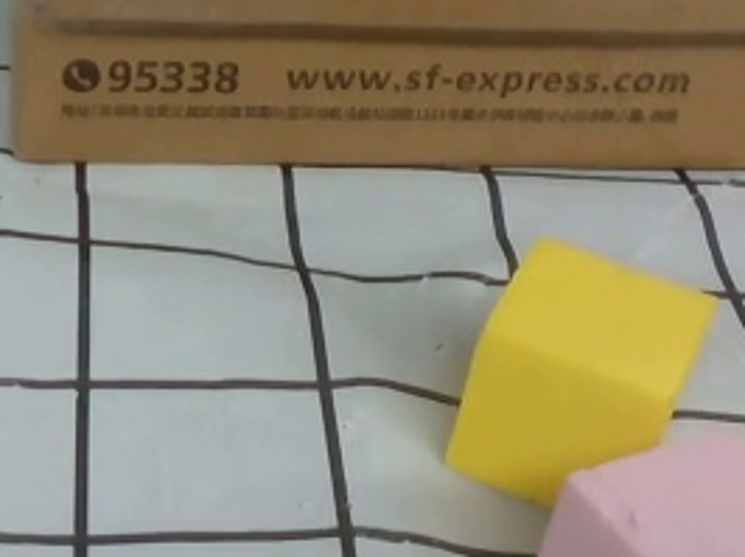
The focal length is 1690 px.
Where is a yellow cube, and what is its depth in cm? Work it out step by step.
Position in the image: (586, 345)
Edge pixels: (527, 497), (622, 266)
Span in pixels = sqrt((622 - 527)^2 + (497 - 266)^2) = 250 px
Actual span: about 4.7 cm
Distance from the camera = focal length * actual span / span in pixels = 1690 * 4.7 / 250 = 31.8 cm
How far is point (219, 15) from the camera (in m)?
0.365
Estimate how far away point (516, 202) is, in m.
0.392
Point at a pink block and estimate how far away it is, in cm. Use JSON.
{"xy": [681, 538], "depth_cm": 26.9}
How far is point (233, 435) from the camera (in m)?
0.327
